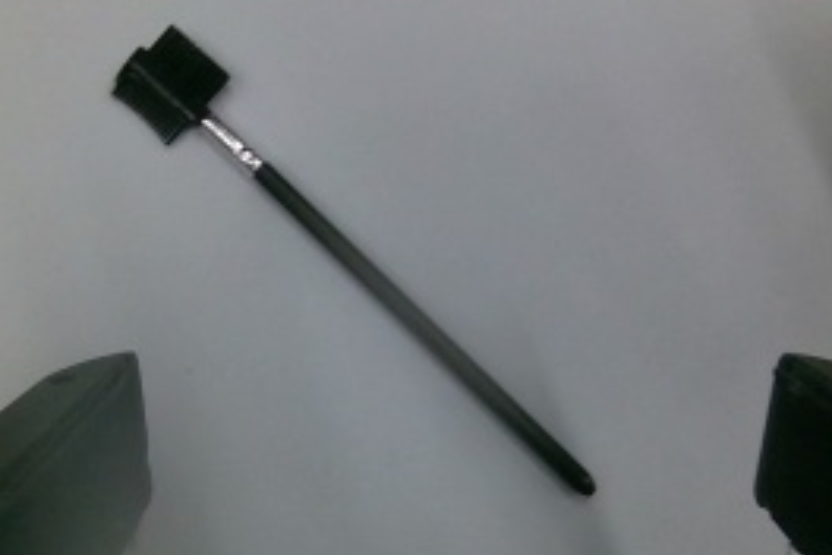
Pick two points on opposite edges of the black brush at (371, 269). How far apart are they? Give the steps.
Real span ≈ 14.3 cm
Edge pixels: (136, 52), (541, 426)
Span in pixels = √((541 - 136)² + (426 - 52)²) = 551 px
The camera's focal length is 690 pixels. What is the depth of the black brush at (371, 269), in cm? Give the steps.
Distance from the camera = focal length × real span / span in pixels = 690 × 14.3 / 551 = 17.9 cm
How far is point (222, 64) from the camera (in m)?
0.184
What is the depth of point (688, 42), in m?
0.178
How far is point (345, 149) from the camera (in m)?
0.178
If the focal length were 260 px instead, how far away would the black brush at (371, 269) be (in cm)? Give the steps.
Distance from the camera = focal length × real span / span in pixels = 260 × 14.3 / 551 = 6.7 cm
